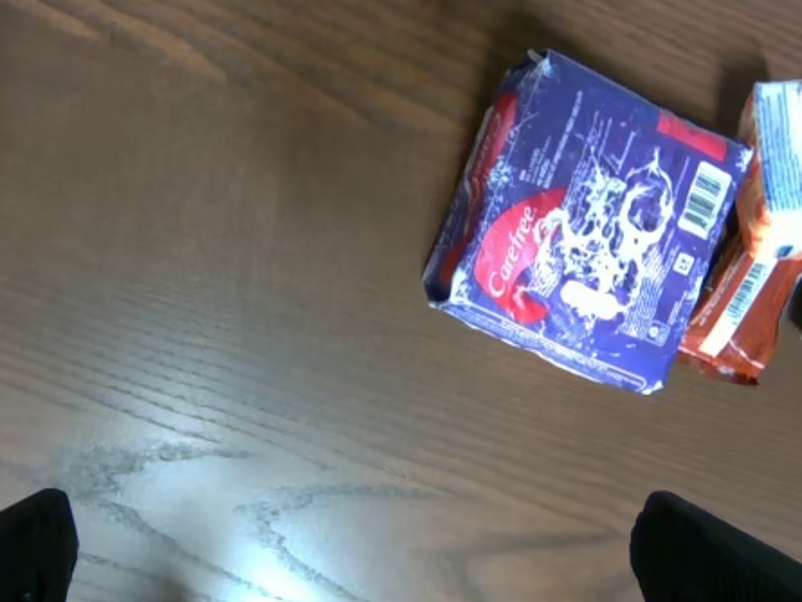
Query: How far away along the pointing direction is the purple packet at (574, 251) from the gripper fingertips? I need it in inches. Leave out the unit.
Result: 6.8
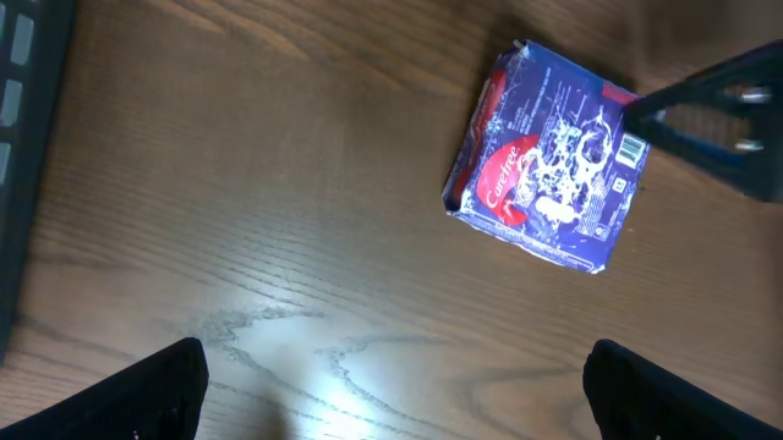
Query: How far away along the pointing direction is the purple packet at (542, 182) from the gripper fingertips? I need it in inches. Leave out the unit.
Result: 6.9
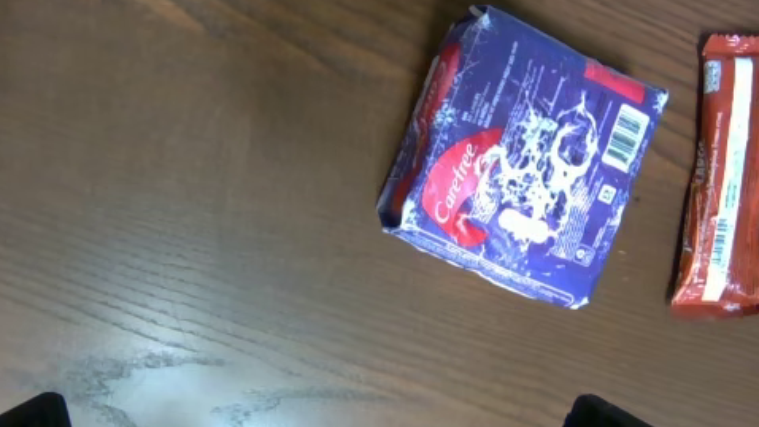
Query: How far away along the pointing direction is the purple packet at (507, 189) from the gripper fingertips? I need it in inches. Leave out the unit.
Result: 6.9
